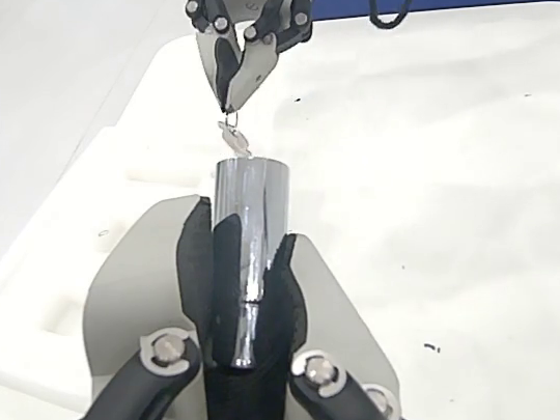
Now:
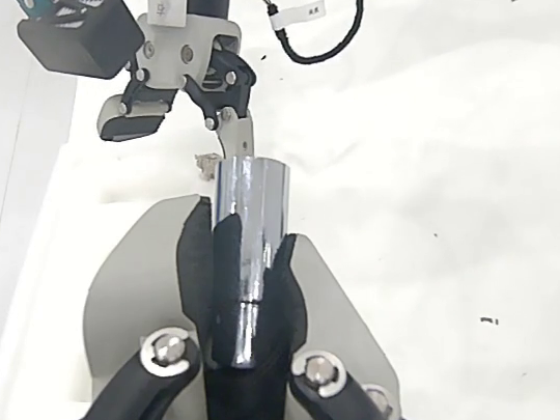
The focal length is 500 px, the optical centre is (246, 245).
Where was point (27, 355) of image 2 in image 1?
[12, 285]
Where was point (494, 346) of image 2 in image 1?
[429, 373]
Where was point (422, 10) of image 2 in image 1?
[444, 90]
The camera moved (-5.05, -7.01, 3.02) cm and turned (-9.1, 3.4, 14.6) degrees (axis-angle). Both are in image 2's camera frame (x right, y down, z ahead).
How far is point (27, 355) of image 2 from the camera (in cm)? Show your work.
Match in image 1: (12, 285)
Lens distortion: small
Corrected for the turn = (12, 285) rotated by (9.1, -3.4, -14.6) degrees = (-14, 269)
Shift in y = 269 - 355 = -86 px
Pixels from centre = 269 - 245 = 24 px
Depth = (focal length · move down - pixels from centre · move ahead) / shift = (500 · (-7.01) - 24 · 3.02) / (-86) = (-3505 - 72.48) / (-86) = -3577.48 / (-86) = 41.6 cm
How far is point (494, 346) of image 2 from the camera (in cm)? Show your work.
Match in image 1: (429, 373)
Lens distortion: small
Corrected for the turn = (429, 373) rotated by (9.1, -3.4, -14.6) degrees = (408, 246)
Shift in y = 246 - 346 = -100 px
Pixels from centre = 246 - 245 = 1 px
Depth = (focal length · move down - pixels from centre · move ahead) / shift = (500 · (-7.01) - 1 · 3.02) / (-100) = (-3505 - 3.02) / (-100) = -3508.02 / (-100) = 35.1 cm
